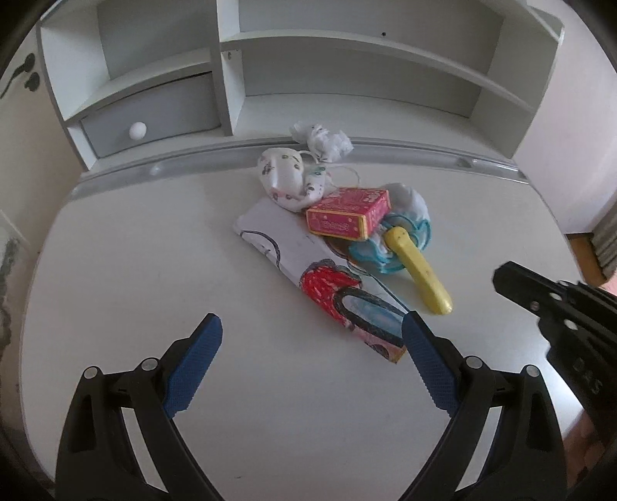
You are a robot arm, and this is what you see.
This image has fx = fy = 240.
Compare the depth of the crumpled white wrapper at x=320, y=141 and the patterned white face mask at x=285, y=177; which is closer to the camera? the patterned white face mask
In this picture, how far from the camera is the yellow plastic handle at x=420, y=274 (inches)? 6.0 inches
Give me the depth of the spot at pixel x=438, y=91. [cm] 33.8 centimeters
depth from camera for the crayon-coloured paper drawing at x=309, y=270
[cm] 15.3 centimeters
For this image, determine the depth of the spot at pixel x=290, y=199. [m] 0.174 meters
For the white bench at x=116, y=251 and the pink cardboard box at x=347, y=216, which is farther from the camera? the white bench
